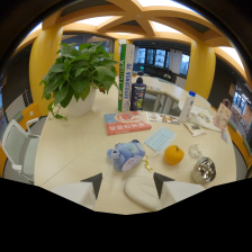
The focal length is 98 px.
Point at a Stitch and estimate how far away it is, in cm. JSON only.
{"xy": [126, 154], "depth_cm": 27.2}
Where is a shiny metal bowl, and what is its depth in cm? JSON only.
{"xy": [204, 169], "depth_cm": 21.6}
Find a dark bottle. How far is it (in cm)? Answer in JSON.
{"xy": [137, 94], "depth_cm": 49.6}
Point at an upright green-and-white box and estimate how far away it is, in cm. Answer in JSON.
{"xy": [125, 74], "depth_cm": 43.4}
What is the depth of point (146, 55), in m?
4.62
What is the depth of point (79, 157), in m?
0.31
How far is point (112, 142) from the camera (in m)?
0.39
